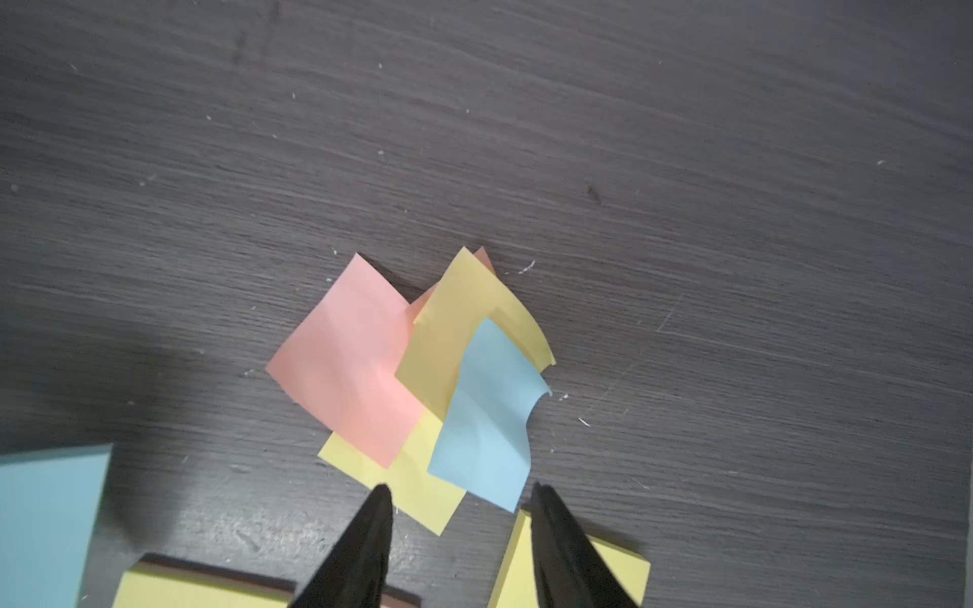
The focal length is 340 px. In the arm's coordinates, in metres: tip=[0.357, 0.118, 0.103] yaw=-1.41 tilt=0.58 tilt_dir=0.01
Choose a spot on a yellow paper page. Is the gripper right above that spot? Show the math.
Yellow paper page: at (471, 296)
Spot straight below the gripper: (457, 444)
Offset right in the picture ~ 0.006 m
Offset up in the picture ~ 0.064 m
Picture right, in the arm's axes = (cos(yaw), sin(yaw)) = (cos(-1.41), sin(-1.41)) = (0.160, -0.987)
Picture up, in the arm's axes = (-sin(yaw), cos(yaw)) = (0.987, 0.160)
Move = offset right * picture right + offset up * picture up = 0.006 * (0.160, -0.987) + 0.064 * (0.987, 0.160) = (0.064, 0.004) m
Goal = tip + move = (0.357, 0.118) + (0.064, 0.004) = (0.421, 0.122) m
Length of the move = sqrt(0.064**2 + 0.004**2) = 0.064 m
Lined up (within 0.02 m)? 0.064 >= 0.02, so no
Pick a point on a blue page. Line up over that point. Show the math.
Blue page: at (481, 454)
Spot straight below the gripper: (457, 444)
Offset right in the picture ~ 0.011 m
Offset up in the picture ~ -0.006 m
Picture right, in the arm's axes = (cos(yaw), sin(yaw)) = (cos(-1.41), sin(-1.41)) = (0.160, -0.987)
Picture up, in the arm's axes = (-sin(yaw), cos(yaw)) = (0.987, 0.160)
Move = offset right * picture right + offset up * picture up = 0.011 * (0.160, -0.987) + (-0.006) * (0.987, 0.160) = (-0.004, -0.012) m
Goal = tip + move = (0.357, 0.118) + (-0.004, -0.012) = (0.353, 0.106) m
Length of the move = sqrt((-0.004)**2 + (-0.012)**2) = 0.013 m
Lined up to begin with (within 0.02 m)? 0.013 < 0.02, so yes
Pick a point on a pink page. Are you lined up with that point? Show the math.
Pink page: at (332, 366)
Spot straight below the gripper: (457, 444)
Offset right in the picture ~ -0.062 m
Offset up in the picture ~ 0.030 m
Picture right, in the arm's axes = (cos(yaw), sin(yaw)) = (cos(-1.41), sin(-1.41)) = (0.160, -0.987)
Picture up, in the arm's axes = (-sin(yaw), cos(yaw)) = (0.987, 0.160)
Move = offset right * picture right + offset up * picture up = -0.062 * (0.160, -0.987) + 0.030 * (0.987, 0.160) = (0.020, 0.066) m
Goal = tip + move = (0.357, 0.118) + (0.020, 0.066) = (0.377, 0.184) m
Length of the move = sqrt(0.020**2 + 0.066**2) = 0.069 m
Lined up (within 0.02 m)? 0.069 >= 0.02, so no
